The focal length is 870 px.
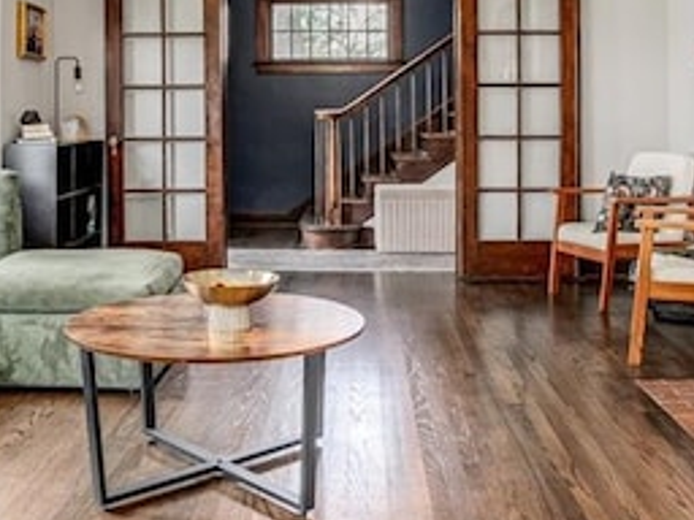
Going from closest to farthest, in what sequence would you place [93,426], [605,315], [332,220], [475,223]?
[93,426]
[605,315]
[475,223]
[332,220]

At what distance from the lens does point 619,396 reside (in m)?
3.45

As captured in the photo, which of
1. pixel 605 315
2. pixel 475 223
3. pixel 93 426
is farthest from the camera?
pixel 475 223

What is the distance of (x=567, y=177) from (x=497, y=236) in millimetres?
595

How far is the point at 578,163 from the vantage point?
565 centimetres

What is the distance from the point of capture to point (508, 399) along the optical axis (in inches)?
134

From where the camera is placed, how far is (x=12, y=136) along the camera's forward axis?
493 centimetres

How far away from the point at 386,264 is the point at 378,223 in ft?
1.80

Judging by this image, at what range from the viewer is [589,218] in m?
5.71

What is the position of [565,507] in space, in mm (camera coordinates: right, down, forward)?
(592, 662, 2526)

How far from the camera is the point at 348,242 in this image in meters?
7.19

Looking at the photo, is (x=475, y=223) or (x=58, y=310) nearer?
(x=58, y=310)

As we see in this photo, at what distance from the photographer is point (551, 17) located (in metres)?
5.55

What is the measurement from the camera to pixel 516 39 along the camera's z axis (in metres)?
5.56

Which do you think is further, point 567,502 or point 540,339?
point 540,339

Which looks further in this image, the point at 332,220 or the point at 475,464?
the point at 332,220

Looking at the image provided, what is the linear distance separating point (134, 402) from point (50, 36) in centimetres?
310

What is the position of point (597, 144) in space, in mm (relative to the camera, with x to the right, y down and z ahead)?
(1623, -761, 5659)

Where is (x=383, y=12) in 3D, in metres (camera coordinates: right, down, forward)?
(0.37, -2.49, 8.47)

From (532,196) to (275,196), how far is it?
3.46 metres

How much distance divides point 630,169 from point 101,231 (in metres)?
3.36

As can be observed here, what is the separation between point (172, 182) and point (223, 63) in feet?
2.95

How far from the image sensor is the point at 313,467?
240 cm
